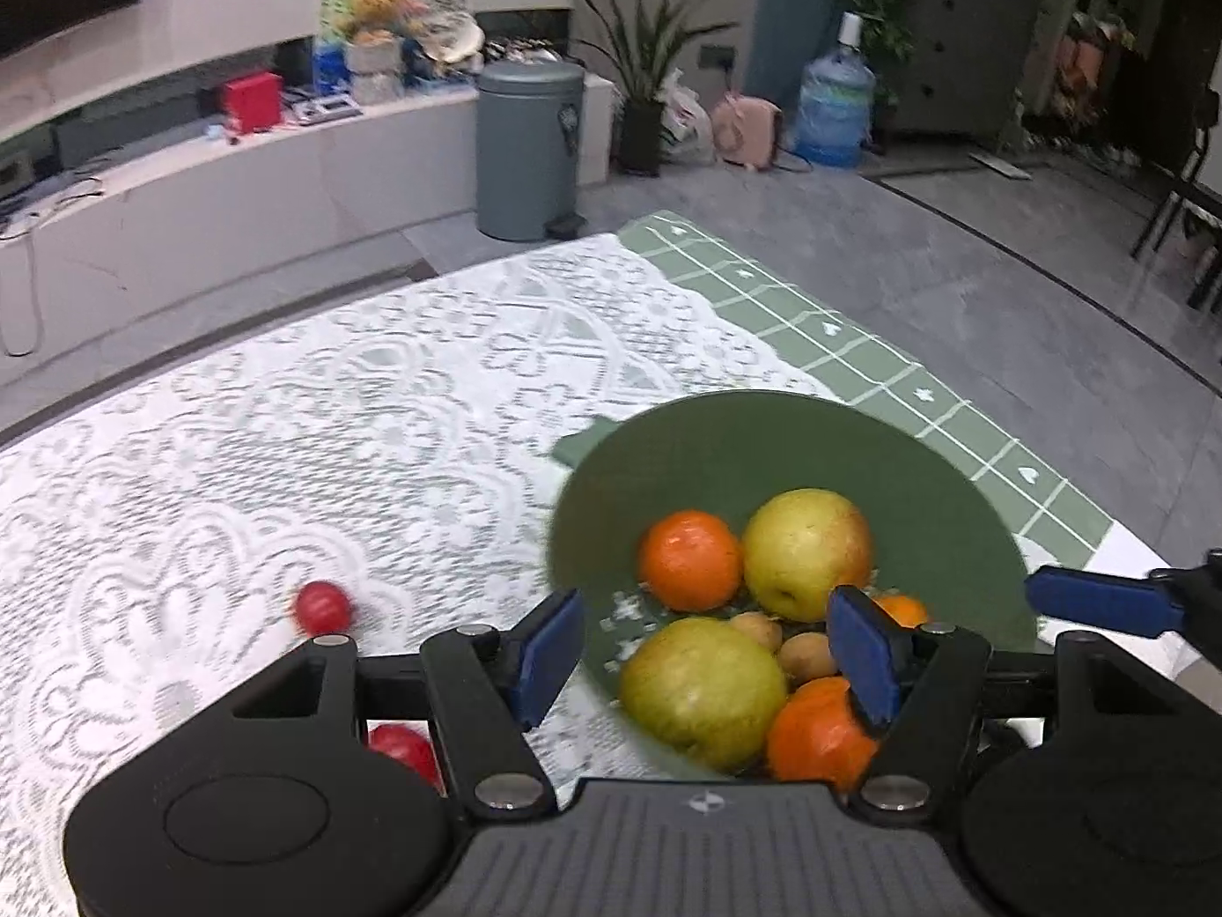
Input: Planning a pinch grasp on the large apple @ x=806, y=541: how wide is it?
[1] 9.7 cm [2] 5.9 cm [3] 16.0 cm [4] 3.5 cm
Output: [2] 5.9 cm
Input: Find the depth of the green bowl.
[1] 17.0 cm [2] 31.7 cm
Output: [2] 31.7 cm
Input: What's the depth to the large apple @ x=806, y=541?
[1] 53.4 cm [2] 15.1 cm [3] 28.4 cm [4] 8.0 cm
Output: [3] 28.4 cm
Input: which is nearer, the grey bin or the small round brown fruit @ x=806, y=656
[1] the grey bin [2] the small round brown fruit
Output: [2] the small round brown fruit
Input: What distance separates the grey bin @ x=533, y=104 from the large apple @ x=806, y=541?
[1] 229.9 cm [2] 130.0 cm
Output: [2] 130.0 cm
